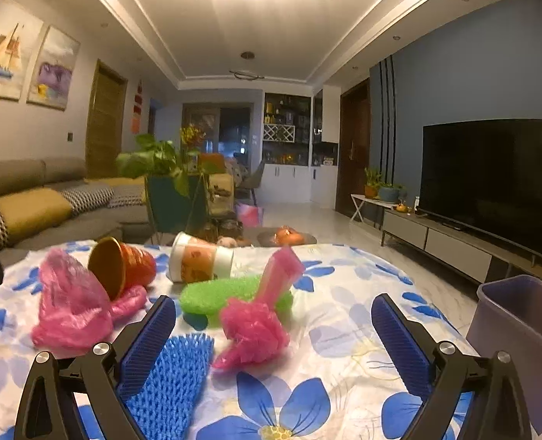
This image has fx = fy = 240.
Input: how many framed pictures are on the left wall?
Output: Two pictures
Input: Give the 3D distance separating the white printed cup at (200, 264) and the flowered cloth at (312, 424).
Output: 0.238 m.
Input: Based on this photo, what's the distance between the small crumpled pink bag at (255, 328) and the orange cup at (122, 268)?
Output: 0.169 m.
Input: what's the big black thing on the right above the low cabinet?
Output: It's a flat-screen TV.
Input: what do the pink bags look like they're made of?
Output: They look like thin plastic.
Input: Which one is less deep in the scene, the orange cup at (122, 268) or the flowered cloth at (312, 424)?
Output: The flowered cloth.
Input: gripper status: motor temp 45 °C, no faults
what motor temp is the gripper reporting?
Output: The gripper motor is at 45 °C.
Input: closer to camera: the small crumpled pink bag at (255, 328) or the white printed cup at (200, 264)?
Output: The small crumpled pink bag.
